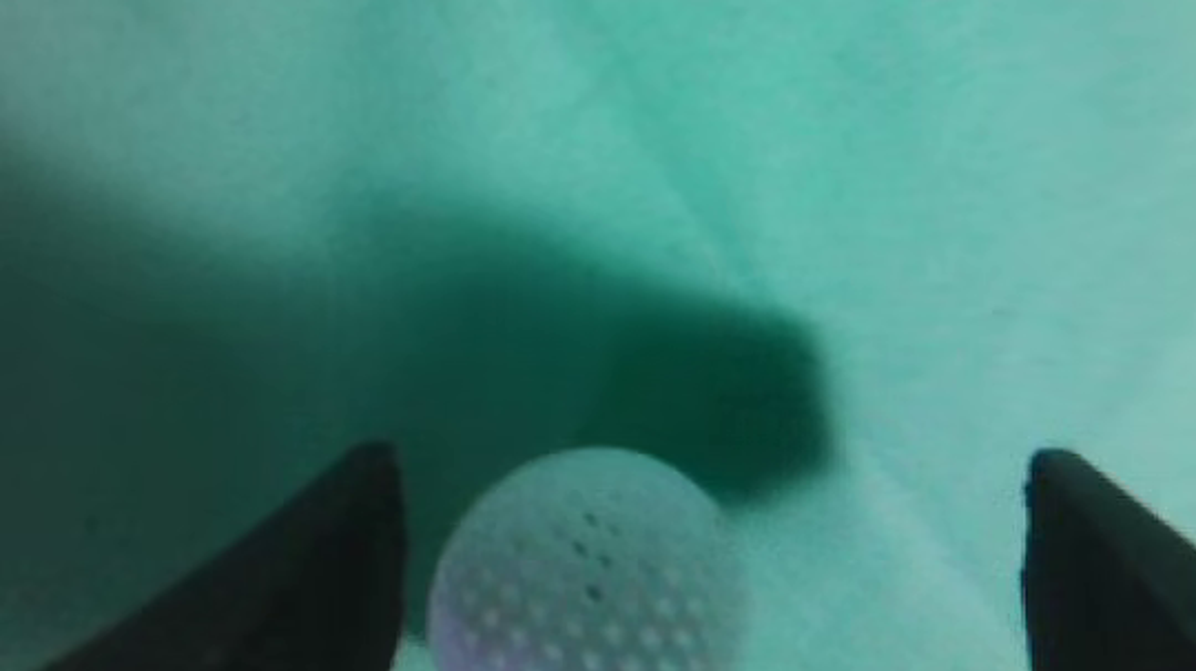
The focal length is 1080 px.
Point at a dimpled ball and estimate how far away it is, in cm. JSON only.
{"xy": [588, 583], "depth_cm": 14.0}
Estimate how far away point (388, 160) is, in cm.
17.8
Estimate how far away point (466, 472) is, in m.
0.181
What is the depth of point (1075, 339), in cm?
17.8
